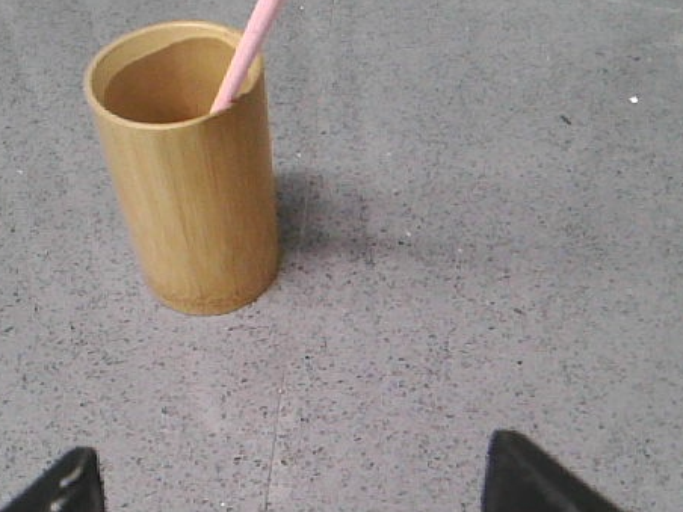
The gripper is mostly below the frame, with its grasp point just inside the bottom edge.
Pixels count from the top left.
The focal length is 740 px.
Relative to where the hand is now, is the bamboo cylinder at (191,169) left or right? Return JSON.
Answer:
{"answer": "left"}
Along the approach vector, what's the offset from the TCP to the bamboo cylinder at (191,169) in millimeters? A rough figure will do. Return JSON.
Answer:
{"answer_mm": 223}
